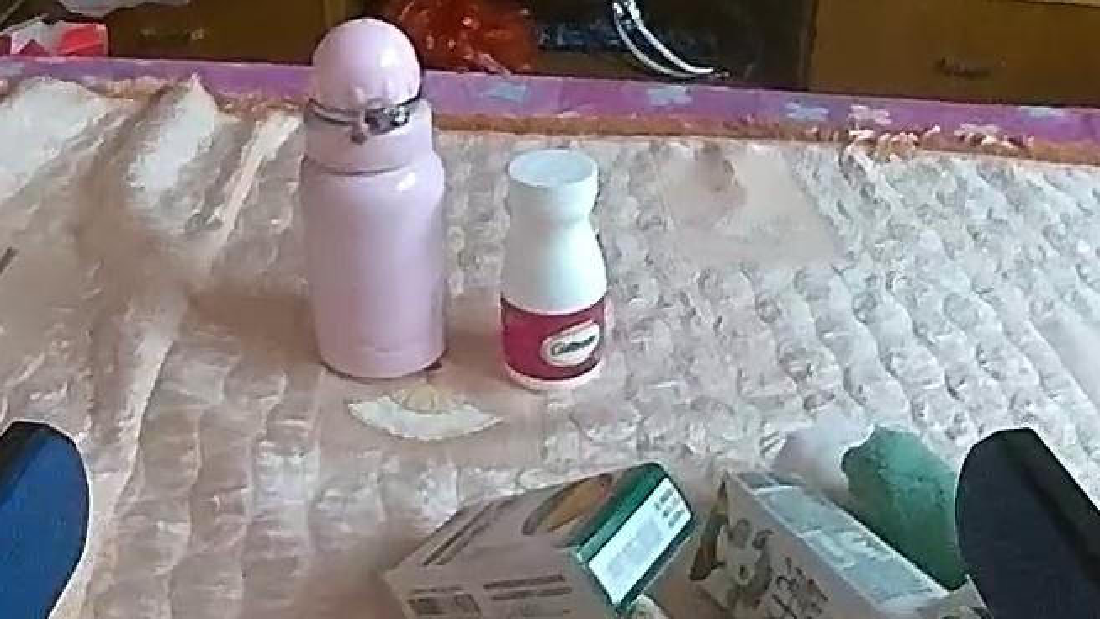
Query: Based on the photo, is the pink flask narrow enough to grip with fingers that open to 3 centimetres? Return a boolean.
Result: False
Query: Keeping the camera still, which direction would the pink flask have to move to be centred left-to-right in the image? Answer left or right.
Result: Right
